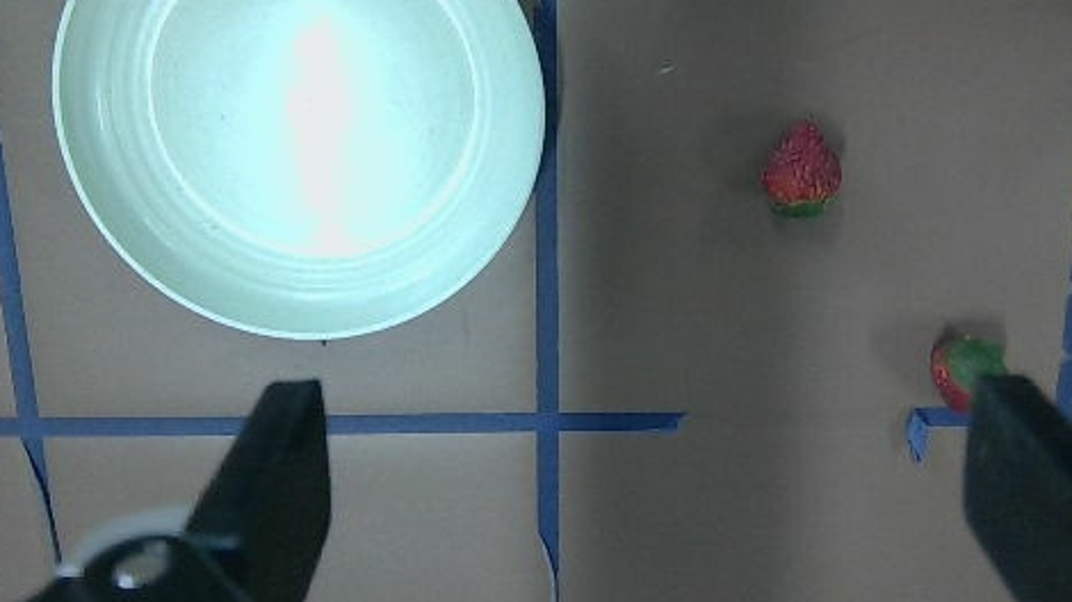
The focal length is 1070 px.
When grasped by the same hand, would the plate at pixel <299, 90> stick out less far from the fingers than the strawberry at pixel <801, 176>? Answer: no
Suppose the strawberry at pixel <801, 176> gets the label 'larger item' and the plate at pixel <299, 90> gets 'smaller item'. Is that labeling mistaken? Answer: yes
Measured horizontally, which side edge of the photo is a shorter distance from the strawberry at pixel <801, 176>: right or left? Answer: right
